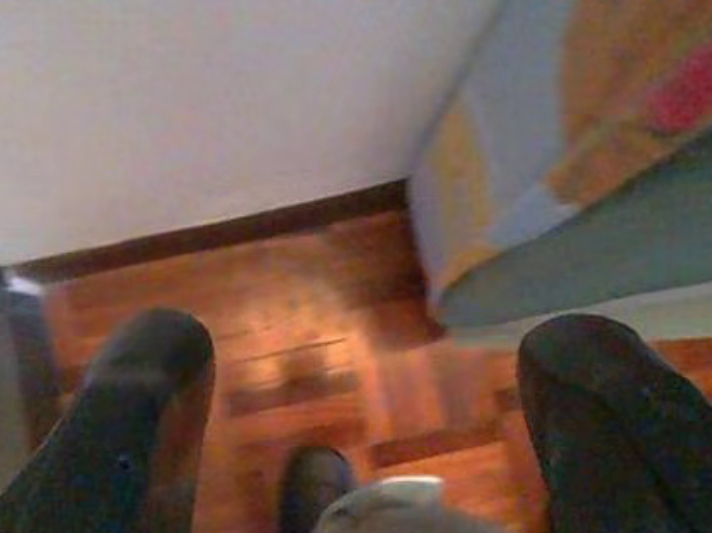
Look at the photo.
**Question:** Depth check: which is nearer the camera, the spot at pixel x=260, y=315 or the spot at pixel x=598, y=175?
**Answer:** The spot at pixel x=598, y=175.

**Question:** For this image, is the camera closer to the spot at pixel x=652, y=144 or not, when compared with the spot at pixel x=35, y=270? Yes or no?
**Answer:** Yes.

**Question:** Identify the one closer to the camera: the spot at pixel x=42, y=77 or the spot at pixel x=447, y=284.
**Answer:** The spot at pixel x=42, y=77.

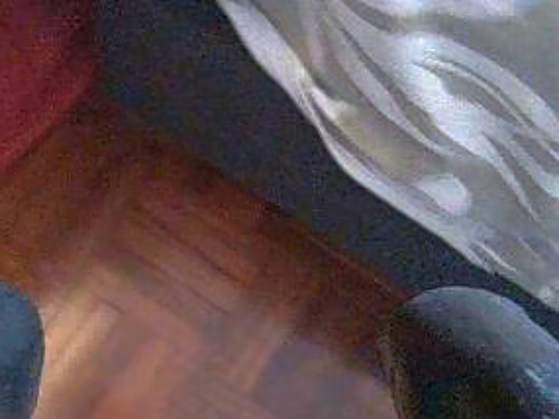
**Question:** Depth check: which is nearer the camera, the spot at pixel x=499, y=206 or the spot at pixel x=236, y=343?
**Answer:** The spot at pixel x=499, y=206.

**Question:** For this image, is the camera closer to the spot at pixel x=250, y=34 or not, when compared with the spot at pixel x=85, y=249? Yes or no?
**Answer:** Yes.

